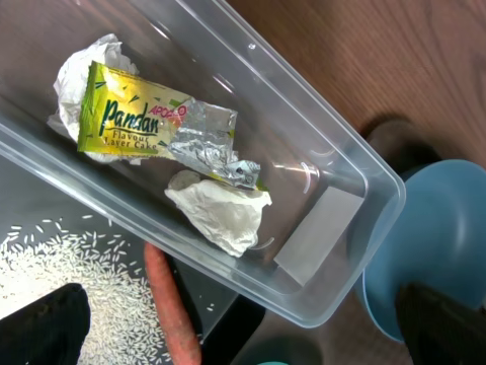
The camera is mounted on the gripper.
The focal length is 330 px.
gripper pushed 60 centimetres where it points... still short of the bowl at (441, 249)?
No.

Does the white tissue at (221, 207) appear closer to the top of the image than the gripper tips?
Yes.

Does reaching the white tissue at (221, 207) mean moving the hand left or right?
left

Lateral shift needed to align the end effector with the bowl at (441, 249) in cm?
25.1 right

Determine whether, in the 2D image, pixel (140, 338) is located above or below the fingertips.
Below.

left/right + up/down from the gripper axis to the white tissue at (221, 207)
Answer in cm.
1.5 left; 6.0 down

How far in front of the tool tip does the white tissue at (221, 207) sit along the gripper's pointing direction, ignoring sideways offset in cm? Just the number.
15.6

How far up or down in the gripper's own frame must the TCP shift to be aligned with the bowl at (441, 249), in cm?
18.0 down

